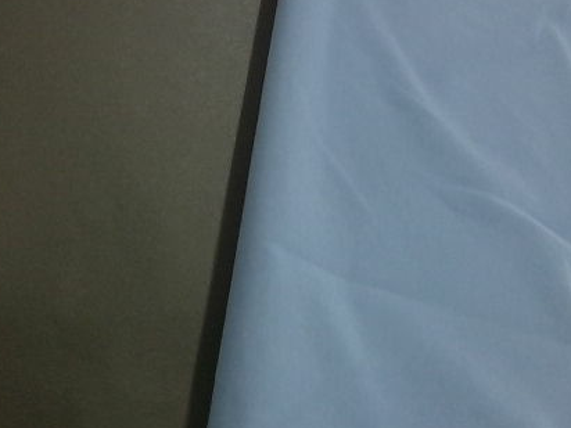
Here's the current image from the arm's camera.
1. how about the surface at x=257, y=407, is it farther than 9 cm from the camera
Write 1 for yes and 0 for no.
1
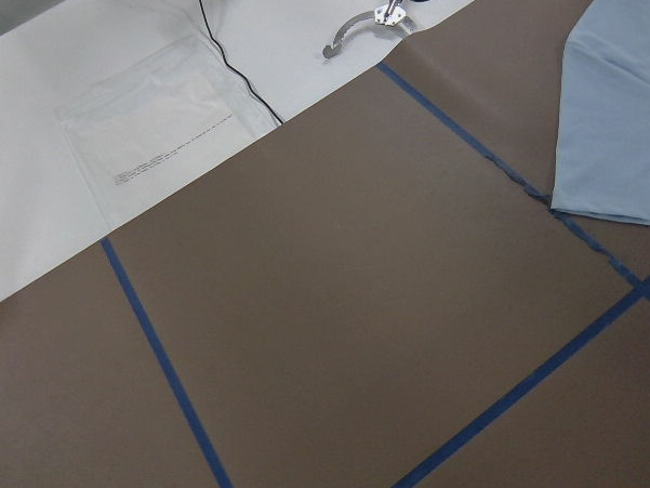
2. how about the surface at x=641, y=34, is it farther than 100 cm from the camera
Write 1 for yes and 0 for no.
0
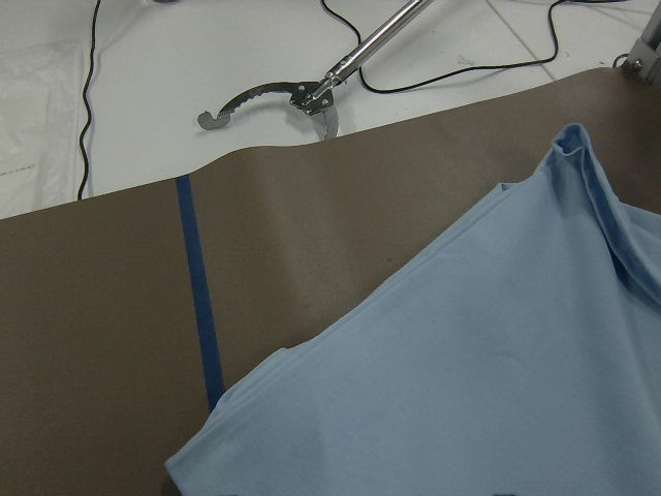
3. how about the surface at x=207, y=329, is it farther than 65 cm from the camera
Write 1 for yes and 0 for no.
0
